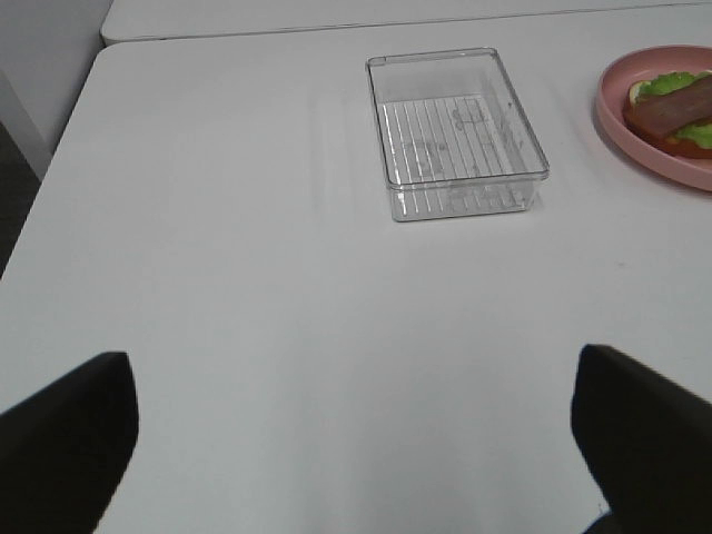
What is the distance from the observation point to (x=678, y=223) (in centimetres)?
47.2

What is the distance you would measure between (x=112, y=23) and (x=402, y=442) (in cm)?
63.5

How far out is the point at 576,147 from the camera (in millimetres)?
537

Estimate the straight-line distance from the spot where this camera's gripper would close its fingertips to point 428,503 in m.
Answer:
0.250

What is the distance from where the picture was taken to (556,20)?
2.254ft

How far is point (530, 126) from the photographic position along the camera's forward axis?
0.479 m

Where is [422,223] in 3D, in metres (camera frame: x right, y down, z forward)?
(0.060, -0.017, 0.481)

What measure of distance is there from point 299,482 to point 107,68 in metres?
0.530

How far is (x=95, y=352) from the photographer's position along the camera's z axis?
0.407 m

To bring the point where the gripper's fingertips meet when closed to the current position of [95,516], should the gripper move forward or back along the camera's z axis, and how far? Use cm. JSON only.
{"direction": "back", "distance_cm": 1.7}

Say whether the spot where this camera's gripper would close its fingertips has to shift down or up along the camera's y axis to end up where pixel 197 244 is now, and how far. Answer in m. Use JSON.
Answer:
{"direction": "up", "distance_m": 0.030}

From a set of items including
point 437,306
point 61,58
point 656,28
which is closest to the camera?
point 437,306

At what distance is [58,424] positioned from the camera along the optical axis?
0.091m

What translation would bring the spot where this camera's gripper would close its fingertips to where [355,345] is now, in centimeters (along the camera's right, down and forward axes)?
(0.1, 4.4, 28.3)

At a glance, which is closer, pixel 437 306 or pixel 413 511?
pixel 413 511

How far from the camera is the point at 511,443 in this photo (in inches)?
13.98

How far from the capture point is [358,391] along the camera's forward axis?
380 mm

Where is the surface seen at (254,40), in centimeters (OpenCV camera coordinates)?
(-12.2, -24.8, 67.7)

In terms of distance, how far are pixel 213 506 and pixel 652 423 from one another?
30.6 centimetres

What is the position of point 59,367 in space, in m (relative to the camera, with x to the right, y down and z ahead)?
(-0.212, 0.090, 0.399)

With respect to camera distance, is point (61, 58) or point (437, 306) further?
point (61, 58)

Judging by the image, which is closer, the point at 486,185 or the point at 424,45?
the point at 486,185

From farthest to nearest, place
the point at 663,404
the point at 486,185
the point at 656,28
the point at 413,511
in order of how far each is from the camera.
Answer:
1. the point at 656,28
2. the point at 486,185
3. the point at 413,511
4. the point at 663,404

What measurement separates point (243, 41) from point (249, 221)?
0.301 metres

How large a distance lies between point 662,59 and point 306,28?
408 mm

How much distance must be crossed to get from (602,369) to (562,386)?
0.295 meters

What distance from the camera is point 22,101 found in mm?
527
